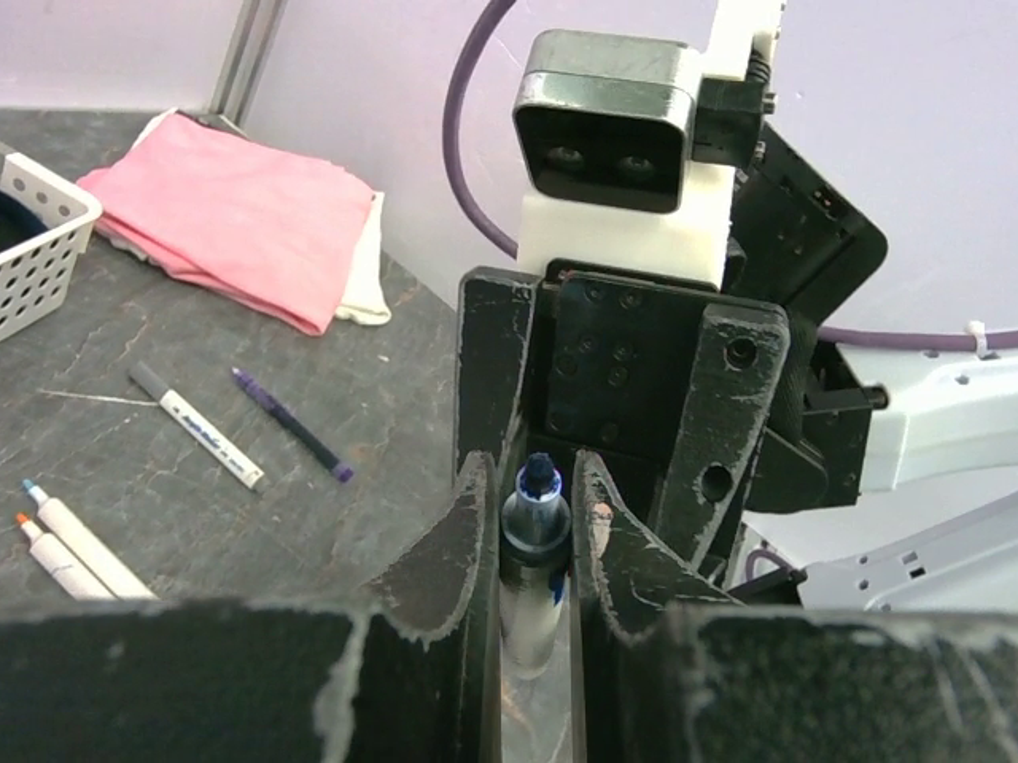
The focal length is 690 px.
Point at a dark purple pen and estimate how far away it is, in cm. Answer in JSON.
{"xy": [245, 382], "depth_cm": 50.1}
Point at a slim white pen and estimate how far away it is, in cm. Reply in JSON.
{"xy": [64, 523], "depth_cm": 35.4}
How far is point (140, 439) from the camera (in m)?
0.425
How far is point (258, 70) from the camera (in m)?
0.791
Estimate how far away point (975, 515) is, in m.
0.379
